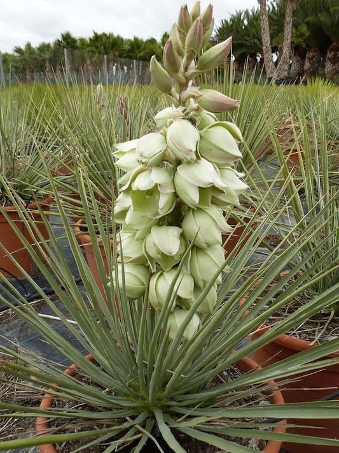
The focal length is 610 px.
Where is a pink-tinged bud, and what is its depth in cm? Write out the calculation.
Position in the image: (217, 102)
Endpoints: (199, 98), (238, 106)
Apparent span = sqrt((238 - 199)**2 + (106 - 98)**2) = 40 px
Physical span ~ 4.4 cm
Depth = focal length * physical span / apparent span = 610 * 4.4 / 40 = 67.1 cm
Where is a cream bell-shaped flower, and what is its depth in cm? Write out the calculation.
Position in the image: (149, 191)
Endpoints: (119, 181), (175, 197)
Apparent span = sqrt((175 - 119)**2 + (197 - 181)**2) = 58 px
Physical span ~ 6.4 cm
Depth = focal length * physical span / apparent span = 610 * 6.4 / 58 = 67.3 cm
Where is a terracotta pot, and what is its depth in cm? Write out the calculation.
Position in the image: (91, 256)
Endpoints: (78, 220), (119, 313)
Apparent span = sqrt((119 - 78)**2 + (313 - 220)**2) = 102 px
Physical span ~ 20.3 cm
Depth = focal length * physical span / apparent span = 610 * 20.3 / 102 = 121.4 cm
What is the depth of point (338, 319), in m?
0.947
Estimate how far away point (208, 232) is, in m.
0.672
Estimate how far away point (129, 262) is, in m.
0.712
